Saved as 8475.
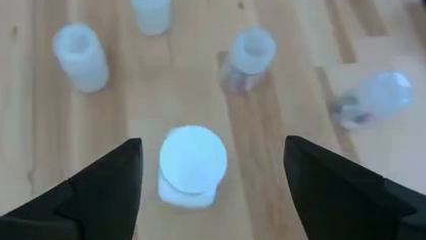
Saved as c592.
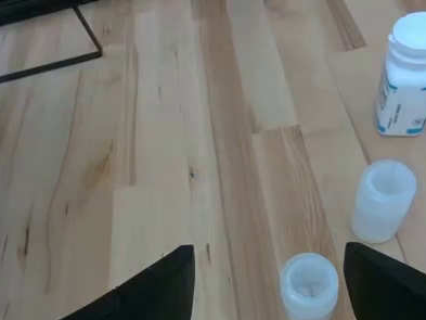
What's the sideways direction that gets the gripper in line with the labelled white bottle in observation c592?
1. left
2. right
2
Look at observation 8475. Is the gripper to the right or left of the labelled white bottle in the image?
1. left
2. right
2
